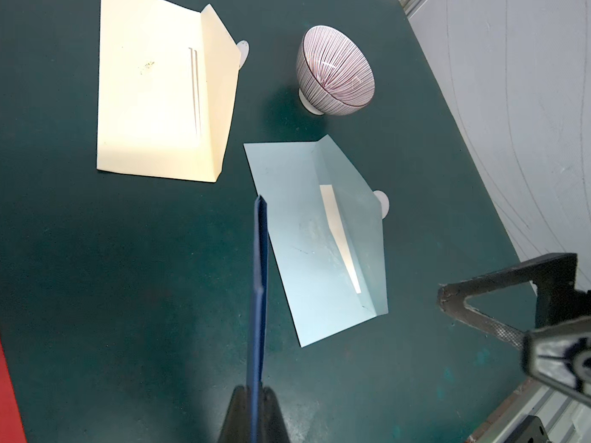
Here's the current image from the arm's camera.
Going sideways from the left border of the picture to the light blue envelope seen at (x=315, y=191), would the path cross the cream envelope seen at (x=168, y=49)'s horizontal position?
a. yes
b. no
a
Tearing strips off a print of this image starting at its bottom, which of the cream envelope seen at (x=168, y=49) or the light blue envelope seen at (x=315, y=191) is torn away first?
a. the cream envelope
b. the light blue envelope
b
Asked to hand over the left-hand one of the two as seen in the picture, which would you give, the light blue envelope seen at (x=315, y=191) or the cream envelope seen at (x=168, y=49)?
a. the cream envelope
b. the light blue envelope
a
